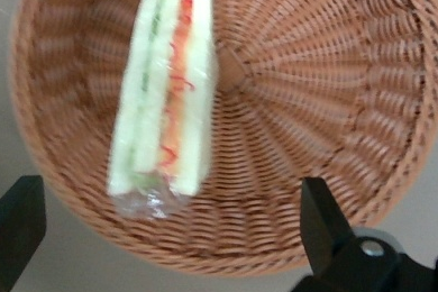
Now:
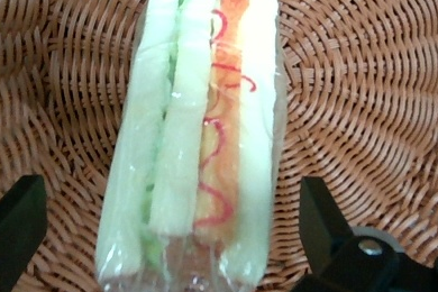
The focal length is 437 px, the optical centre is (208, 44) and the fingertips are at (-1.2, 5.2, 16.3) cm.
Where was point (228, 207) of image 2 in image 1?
[175, 156]
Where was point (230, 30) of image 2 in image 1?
[179, 55]
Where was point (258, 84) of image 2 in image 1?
[196, 86]
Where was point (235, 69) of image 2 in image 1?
[181, 78]
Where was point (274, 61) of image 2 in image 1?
[206, 70]
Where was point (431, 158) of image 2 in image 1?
[361, 114]
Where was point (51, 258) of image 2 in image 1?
[83, 178]
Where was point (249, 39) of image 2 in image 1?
[190, 59]
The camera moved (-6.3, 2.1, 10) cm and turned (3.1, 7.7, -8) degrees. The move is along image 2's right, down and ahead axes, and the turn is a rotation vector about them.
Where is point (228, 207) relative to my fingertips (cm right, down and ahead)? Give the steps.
Match in image 1: (175, 156)
Lens distortion: small
Corrected for the turn = (175, 156) rotated by (-3.1, -7.7, 8) degrees = (96, 174)
Parallax in x = 96 - 228 = -132 px
Pixels from centre = 96 - 208 = -112 px
Depth = (focal length * move right - pixels from centre * move ahead) / parallax = (437 * (-6.3) - (-112) * 10) / (-132) = (-2753.1 - (-1120)) / (-132) = -1633.1 / (-132) = 12.4 cm
Right of the camera = (x - centre x) * depth / focal length = (228 - 208) * 12.4 / 437 = 0.6 cm
Down from the camera = (y - centre y) * depth / focal length = (207 - 44) * 12.4 / 437 = 4.6 cm
Offset = (right, down, depth) - fingertips = (0.6, 4.6, 12.4) - (-1.2, 5.2, 16.3) = (1.8, -0.6, -3.9) cm
Between the fingers? maybe
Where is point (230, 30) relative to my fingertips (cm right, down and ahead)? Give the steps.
Match in image 1: (179, 55)
Lens distortion: small
Corrected for the turn = (179, 55) rotated by (-3.1, -7.7, 8) degrees = (116, 71)
Parallax in x = 116 - 230 = -114 px
Pixels from centre = 116 - 208 = -92 px
Depth = (focal length * move right - pixels from centre * move ahead) / parallax = (437 * (-6.3) - (-92) * 10) / (-114) = (-2753.1 - (-920)) / (-114) = -1833.1 / (-114) = 16.1 cm
Right of the camera = (x - centre x) * depth / focal length = (230 - 208) * 16.1 / 437 = 0.8 cm
Down from the camera = (y - centre y) * depth / focal length = (30 - 44) * 16.1 / 437 = -0.5 cm
Offset = (right, down, depth) - fingertips = (0.8, -0.5, 16.1) - (-1.2, 5.2, 16.3) = (2.0, -5.7, -0.2) cm
Between the fingers? no
